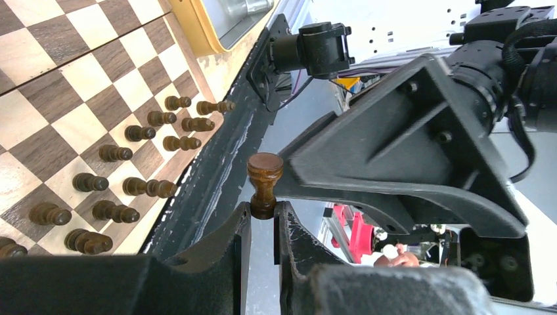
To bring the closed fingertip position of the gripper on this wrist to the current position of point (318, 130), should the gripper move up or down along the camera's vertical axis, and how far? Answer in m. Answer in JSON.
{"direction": "up", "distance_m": 0.043}

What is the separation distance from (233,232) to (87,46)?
22.1 cm

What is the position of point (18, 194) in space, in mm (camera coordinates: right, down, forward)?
(-177, 23, 187)

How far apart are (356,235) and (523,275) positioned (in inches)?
35.23

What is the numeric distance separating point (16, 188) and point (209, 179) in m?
0.219

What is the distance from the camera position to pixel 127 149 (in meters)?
0.230

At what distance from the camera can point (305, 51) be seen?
0.480 m

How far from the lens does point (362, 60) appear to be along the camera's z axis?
18.17 inches

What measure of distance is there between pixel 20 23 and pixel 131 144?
0.112m

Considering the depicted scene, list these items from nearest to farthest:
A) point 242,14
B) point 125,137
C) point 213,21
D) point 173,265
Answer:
point 173,265 < point 125,137 < point 213,21 < point 242,14

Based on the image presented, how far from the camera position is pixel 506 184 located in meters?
0.133

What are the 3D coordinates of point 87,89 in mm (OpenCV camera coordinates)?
(-157, -57, 225)

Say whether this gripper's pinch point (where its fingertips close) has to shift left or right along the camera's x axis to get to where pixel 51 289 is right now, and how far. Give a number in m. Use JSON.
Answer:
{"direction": "left", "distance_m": 0.018}

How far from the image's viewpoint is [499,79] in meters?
0.178

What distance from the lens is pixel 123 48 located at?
25.2 centimetres

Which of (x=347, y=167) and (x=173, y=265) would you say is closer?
(x=173, y=265)

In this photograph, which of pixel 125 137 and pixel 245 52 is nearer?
pixel 125 137

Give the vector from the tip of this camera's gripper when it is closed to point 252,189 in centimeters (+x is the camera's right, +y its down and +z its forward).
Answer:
(-4.4, 2.6, 33.4)

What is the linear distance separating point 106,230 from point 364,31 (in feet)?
1.438

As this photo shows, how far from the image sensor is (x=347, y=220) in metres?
1.016

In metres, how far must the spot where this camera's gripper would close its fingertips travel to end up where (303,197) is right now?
0.022

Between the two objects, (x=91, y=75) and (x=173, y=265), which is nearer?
(x=173, y=265)

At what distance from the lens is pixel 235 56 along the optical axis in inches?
17.61

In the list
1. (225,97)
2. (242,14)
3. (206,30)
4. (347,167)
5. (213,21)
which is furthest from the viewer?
(242,14)

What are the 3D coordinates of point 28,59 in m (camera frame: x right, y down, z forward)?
(-0.174, -0.069, 0.191)

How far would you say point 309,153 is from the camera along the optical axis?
0.113 metres

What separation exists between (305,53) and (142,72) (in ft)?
0.954
